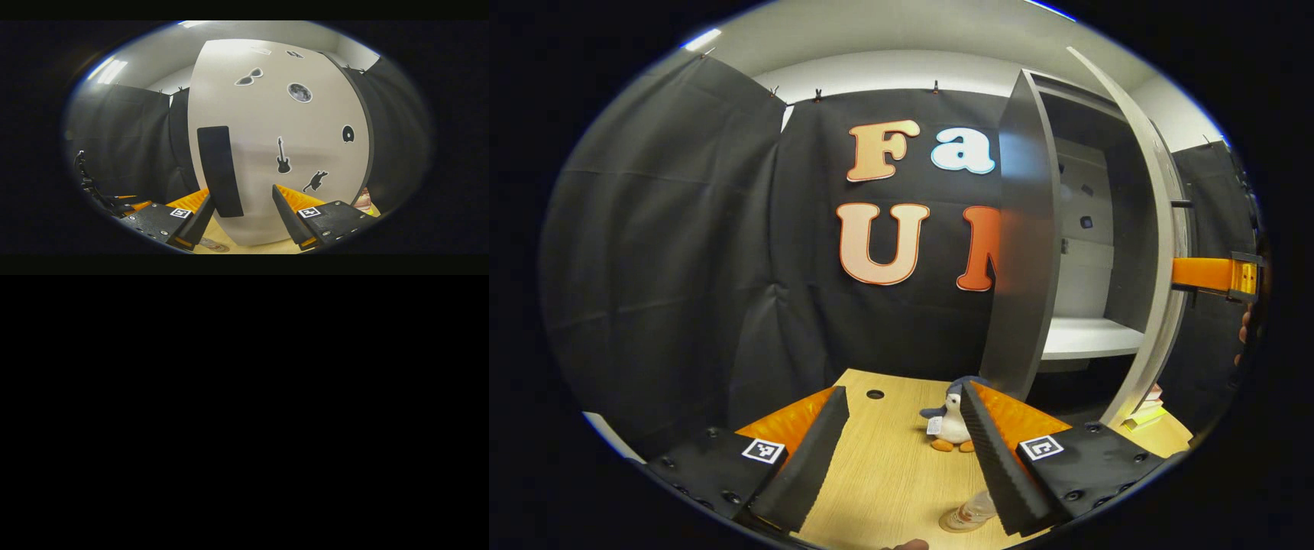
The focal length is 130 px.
The vector from the surface at column 180, row 180 to the surface at column 143, row 133 has a length of 67.2 centimeters.
The z-distance from the camera to the surface at column 143, row 133 is 89.4 centimeters.
The real-world distance between the surface at column 154, row 108 and the surface at column 179, row 129 is approximately 36.8 centimeters.
